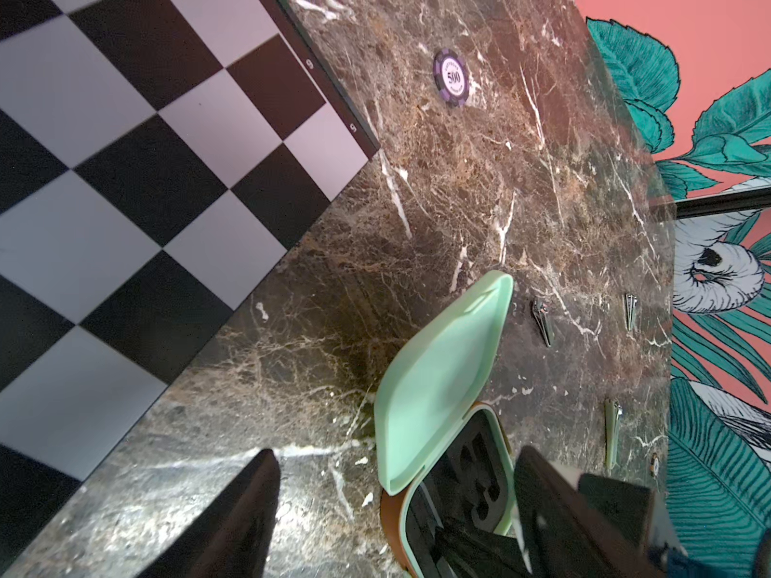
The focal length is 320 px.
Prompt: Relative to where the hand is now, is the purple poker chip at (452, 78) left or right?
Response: right

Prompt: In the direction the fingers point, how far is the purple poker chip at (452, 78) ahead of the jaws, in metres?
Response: 0.230

